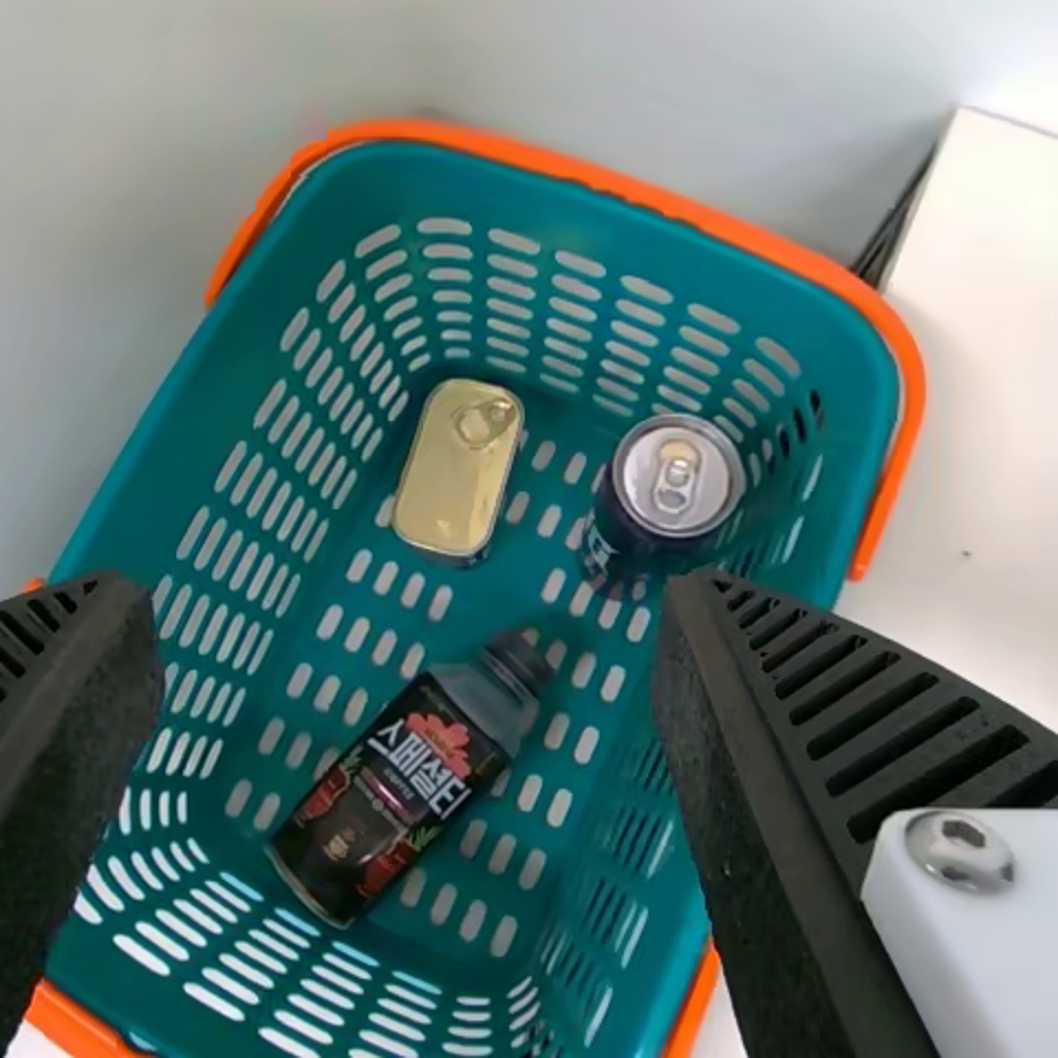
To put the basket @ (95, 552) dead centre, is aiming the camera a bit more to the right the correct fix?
no
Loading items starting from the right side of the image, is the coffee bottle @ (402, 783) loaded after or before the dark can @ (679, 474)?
after
